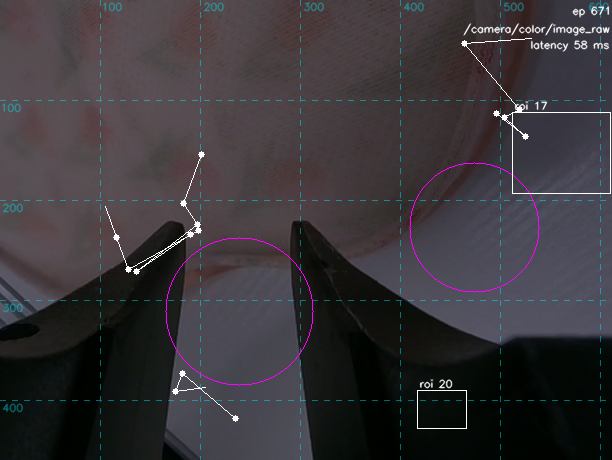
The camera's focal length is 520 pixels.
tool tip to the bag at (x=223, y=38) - 6.5 cm
